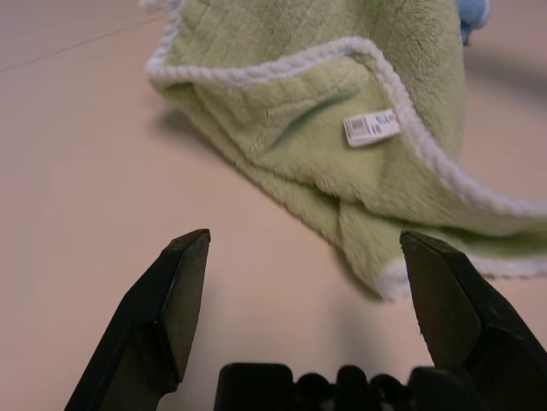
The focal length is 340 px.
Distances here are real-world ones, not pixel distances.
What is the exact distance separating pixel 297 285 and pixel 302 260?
1.6 cm

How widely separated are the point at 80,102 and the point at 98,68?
69 millimetres

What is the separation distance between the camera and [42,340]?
15.4 cm

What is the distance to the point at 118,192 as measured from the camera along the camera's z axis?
223mm

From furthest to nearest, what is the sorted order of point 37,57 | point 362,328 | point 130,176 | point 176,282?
point 37,57, point 130,176, point 362,328, point 176,282

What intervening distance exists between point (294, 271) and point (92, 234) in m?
0.120

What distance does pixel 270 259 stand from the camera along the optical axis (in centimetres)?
19.1

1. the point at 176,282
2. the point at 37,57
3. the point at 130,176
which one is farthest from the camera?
the point at 37,57

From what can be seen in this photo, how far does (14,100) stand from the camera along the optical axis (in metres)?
0.304

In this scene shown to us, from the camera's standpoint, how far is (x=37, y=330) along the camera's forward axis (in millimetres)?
157

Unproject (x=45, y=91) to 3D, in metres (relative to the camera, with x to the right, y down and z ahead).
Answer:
(-0.214, -0.113, 0.315)

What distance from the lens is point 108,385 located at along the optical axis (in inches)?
2.42

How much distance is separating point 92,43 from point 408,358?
0.450 meters

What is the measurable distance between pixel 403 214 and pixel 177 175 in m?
0.149

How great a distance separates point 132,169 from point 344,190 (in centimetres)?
14.8

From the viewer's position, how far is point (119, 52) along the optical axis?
0.376 m

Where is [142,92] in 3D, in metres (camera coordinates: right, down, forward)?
(-0.123, -0.111, 0.316)

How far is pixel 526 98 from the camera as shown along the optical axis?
320mm

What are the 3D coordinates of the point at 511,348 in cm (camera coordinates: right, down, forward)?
(5.0, 2.9, 7.0)

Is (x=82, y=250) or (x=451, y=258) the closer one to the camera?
(x=451, y=258)

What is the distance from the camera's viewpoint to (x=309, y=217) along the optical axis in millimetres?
209

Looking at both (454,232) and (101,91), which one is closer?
(454,232)

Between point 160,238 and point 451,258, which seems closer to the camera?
point 451,258
